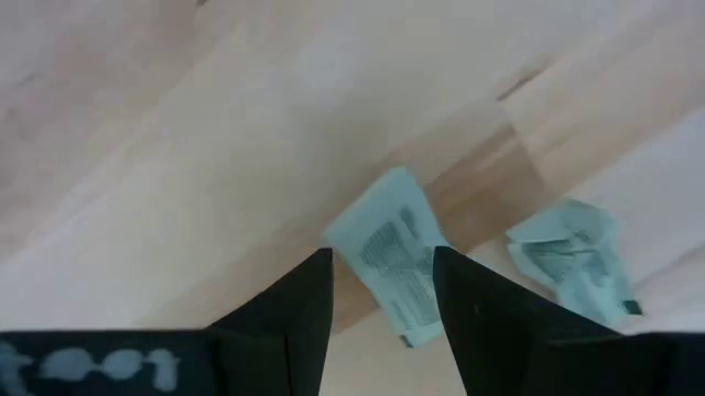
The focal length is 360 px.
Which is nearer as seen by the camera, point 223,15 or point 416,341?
point 223,15

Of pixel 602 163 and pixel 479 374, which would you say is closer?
pixel 479 374

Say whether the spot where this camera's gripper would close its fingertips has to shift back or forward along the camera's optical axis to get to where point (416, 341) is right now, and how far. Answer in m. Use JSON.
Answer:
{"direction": "forward", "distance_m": 0.019}

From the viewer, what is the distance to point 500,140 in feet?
0.377

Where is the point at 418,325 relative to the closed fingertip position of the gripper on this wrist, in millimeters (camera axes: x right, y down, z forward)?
(12, 24, 16)

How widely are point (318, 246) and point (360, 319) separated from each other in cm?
3.1

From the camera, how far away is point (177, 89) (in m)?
0.111

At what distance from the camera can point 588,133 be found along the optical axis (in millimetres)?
115

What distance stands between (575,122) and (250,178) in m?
0.107

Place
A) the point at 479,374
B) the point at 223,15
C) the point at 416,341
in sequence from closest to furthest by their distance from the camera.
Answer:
the point at 479,374
the point at 223,15
the point at 416,341

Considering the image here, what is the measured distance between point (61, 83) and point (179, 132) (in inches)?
1.51

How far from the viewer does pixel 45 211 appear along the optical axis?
0.118 meters

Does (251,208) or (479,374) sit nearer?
(479,374)

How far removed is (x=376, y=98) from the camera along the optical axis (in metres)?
0.112

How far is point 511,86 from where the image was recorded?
0.366ft

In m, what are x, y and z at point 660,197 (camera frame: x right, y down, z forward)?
(0.103, -0.002, 0.119)

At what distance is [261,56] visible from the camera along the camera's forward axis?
0.109 meters

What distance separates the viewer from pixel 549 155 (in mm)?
116

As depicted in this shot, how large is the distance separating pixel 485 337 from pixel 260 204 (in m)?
0.078

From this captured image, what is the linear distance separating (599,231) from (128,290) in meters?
0.162

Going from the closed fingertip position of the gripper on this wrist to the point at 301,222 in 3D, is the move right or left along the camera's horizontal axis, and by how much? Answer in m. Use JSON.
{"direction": "left", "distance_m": 0.028}

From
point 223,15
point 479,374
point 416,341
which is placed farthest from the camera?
point 416,341

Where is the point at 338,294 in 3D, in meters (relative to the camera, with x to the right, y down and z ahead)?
(-0.006, 0.032, 0.125)

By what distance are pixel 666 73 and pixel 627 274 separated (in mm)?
68

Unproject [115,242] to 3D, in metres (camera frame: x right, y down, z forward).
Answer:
(-0.082, 0.014, 0.120)

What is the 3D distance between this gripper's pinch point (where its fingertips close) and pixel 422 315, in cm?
2.8

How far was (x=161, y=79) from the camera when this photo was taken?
0.110 metres
